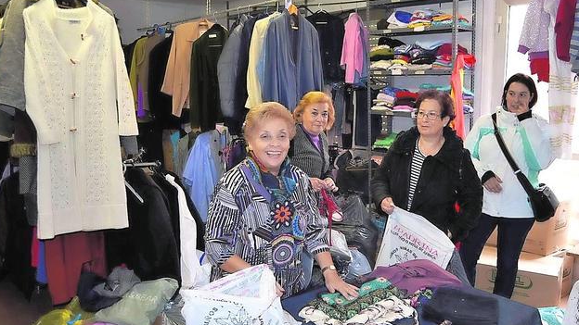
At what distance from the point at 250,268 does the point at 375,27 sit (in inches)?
147

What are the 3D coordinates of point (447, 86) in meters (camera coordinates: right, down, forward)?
(1.33, -0.64, 4.71)

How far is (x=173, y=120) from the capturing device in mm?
5466

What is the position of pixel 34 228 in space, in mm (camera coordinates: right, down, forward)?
(-1538, 398, 3342)

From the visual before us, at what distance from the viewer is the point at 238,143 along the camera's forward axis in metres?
4.12

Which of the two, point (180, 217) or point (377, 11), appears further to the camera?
point (377, 11)

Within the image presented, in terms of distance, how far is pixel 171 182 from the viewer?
11.0 ft

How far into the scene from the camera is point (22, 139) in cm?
273

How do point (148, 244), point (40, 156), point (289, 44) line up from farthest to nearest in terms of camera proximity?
point (289, 44)
point (148, 244)
point (40, 156)

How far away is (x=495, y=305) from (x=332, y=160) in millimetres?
2916

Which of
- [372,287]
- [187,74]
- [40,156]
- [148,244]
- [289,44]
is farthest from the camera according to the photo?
[187,74]

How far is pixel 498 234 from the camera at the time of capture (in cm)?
348

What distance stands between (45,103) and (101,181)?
0.49 meters

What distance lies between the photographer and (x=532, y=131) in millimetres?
3354

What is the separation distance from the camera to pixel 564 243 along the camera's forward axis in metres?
4.24

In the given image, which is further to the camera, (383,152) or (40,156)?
(383,152)

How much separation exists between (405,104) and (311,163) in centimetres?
175

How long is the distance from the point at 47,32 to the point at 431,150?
6.52ft

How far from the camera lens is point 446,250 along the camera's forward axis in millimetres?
2465

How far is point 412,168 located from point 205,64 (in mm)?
2423

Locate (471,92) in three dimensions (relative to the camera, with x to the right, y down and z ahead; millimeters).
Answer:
(1511, -584, 4634)

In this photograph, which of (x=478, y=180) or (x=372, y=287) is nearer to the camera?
(x=372, y=287)

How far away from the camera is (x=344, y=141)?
5.31 metres
